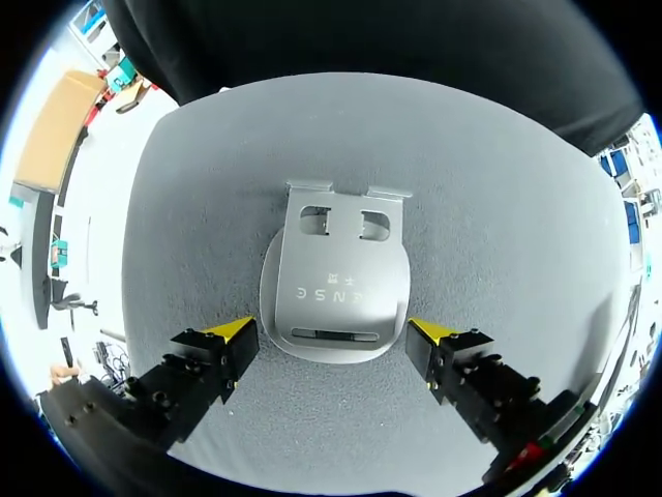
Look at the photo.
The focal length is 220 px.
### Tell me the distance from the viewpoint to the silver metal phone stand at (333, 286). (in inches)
3.9 in

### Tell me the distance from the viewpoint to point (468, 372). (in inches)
2.1 in

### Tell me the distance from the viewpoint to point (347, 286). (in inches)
3.9 in

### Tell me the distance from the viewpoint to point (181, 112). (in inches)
5.2 in

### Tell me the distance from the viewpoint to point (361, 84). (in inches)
5.5 in

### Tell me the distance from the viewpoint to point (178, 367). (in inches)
2.0 in

